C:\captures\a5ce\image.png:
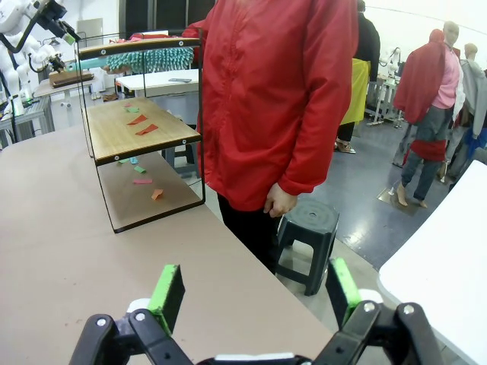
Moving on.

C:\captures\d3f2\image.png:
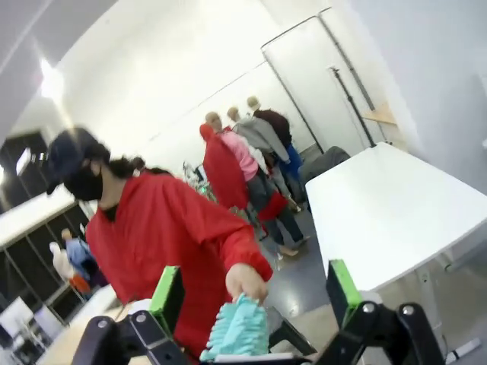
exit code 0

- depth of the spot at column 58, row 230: 552.7 centimetres
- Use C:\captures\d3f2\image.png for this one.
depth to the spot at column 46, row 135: 567.2 centimetres
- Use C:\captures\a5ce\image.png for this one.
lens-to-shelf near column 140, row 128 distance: 53.4 centimetres
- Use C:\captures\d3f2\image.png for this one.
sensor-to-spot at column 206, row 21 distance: 472.4 centimetres
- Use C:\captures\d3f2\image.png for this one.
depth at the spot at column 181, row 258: 79.2 centimetres
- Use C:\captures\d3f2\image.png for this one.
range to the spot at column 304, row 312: 192.1 centimetres
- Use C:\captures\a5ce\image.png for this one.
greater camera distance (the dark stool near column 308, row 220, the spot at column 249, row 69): the dark stool near column 308, row 220
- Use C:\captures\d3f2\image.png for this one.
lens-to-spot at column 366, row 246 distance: 83.2 centimetres
